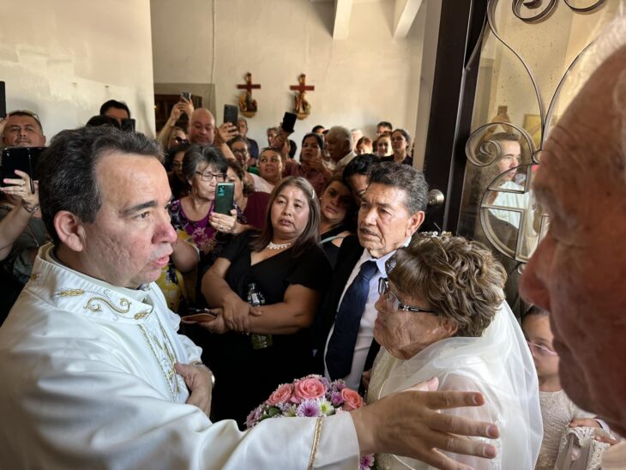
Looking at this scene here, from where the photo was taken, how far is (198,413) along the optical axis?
104cm

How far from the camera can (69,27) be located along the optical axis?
4.54 m

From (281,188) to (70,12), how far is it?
3.68m

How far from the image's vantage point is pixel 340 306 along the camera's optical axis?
2111 millimetres

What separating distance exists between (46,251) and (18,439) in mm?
573

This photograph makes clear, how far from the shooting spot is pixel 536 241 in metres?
1.62

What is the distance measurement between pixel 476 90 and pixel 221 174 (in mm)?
1962

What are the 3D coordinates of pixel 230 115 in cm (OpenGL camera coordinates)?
(-100, 145, -505)

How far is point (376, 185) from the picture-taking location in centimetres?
221

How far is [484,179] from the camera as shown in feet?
5.98

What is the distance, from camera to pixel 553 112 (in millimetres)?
1515

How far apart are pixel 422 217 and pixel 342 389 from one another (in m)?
1.04

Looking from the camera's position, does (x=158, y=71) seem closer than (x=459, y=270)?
No

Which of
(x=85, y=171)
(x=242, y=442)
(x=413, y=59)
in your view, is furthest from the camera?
(x=413, y=59)

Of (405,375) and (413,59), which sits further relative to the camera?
(413,59)

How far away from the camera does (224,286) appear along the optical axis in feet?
8.39

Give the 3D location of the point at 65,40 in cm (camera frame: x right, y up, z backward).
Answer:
(-266, 209, -450)

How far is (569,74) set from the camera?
141 cm

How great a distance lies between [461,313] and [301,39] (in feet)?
35.0

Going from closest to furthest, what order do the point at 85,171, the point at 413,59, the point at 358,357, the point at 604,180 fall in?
the point at 604,180 < the point at 85,171 < the point at 358,357 < the point at 413,59

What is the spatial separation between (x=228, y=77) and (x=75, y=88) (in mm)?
6615

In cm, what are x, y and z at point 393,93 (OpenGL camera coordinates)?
(206, 362, -1075)
